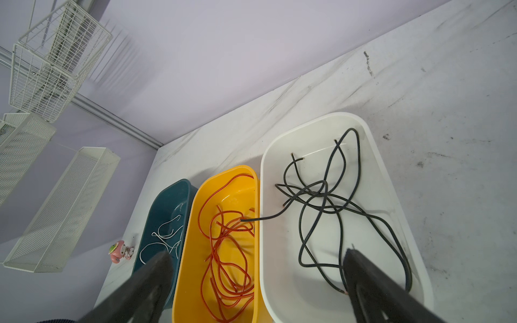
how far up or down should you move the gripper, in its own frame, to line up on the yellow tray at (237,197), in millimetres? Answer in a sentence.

The gripper should go 164 mm down.

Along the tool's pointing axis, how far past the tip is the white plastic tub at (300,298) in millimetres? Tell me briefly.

71 mm along the approach axis.

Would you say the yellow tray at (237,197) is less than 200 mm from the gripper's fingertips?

no

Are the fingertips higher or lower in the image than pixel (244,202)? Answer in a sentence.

In the image, the fingertips appear lower than pixel (244,202).

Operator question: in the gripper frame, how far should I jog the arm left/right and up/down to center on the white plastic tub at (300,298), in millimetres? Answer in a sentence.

Shift 61 mm right and 176 mm down.

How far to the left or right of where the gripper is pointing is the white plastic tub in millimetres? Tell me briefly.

Around 61 mm right.

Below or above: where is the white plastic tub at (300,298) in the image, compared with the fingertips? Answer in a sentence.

The white plastic tub at (300,298) appears below the fingertips in the image.

